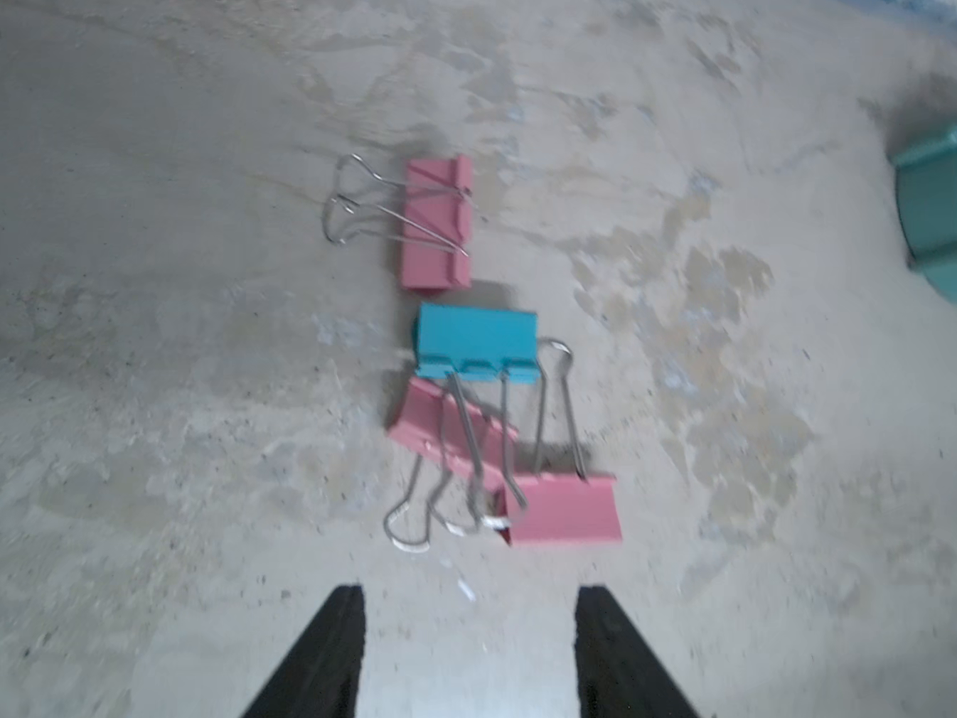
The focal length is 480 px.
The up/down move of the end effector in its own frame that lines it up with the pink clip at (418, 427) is 2.3 cm down.
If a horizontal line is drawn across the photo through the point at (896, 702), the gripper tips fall above it.
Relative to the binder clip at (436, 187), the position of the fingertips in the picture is lower.
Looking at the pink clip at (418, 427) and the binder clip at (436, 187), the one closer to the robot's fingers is the pink clip.
